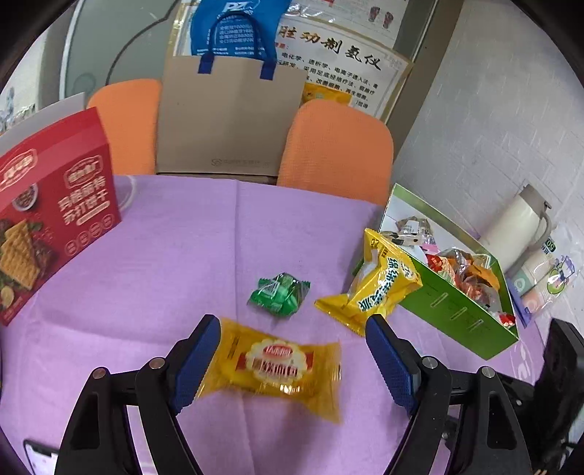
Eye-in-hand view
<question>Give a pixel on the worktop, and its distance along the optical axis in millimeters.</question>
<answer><183, 238>, 240 mm</answer>
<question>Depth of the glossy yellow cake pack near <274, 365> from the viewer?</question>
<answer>~138 mm</answer>
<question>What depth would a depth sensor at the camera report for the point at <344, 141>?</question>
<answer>~576 mm</answer>
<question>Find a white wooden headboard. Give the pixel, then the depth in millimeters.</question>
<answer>There isn't a white wooden headboard in this view.</answer>
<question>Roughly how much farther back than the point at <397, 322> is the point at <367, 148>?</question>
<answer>~362 mm</answer>
